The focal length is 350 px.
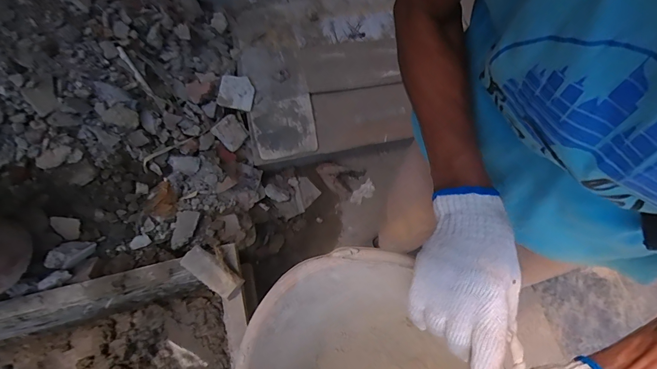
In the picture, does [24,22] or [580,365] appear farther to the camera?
[24,22]

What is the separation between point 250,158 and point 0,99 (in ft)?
2.045

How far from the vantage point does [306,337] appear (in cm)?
45.5

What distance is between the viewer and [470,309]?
0.300 metres

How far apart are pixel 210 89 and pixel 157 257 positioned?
22.61 inches

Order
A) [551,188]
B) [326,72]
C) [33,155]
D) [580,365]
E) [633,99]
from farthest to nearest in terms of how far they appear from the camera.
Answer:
[326,72] → [33,155] → [551,188] → [580,365] → [633,99]

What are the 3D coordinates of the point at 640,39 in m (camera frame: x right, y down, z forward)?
(0.153, -0.071, 0.171)

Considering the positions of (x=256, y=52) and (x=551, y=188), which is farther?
(x=256, y=52)

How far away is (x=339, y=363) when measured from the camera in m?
0.486

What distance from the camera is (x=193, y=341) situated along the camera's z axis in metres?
0.907

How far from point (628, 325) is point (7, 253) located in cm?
167.0

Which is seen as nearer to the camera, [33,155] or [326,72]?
[33,155]

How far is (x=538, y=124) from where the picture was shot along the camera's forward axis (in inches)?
10.15

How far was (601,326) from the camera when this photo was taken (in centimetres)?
106.4

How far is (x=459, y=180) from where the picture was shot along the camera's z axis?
350 mm

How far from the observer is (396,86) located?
1204mm

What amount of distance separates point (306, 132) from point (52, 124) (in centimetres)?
66.9

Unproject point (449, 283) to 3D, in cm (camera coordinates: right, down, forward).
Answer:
(10.9, 8.9, 31.3)

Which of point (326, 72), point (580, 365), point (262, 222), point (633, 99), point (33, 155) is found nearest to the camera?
point (633, 99)

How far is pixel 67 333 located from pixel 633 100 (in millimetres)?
1297

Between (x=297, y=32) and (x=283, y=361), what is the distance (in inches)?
48.67

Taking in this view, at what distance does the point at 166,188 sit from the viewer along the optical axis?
3.164 ft

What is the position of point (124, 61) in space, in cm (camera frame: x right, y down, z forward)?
(-60.2, -36.4, 103.1)
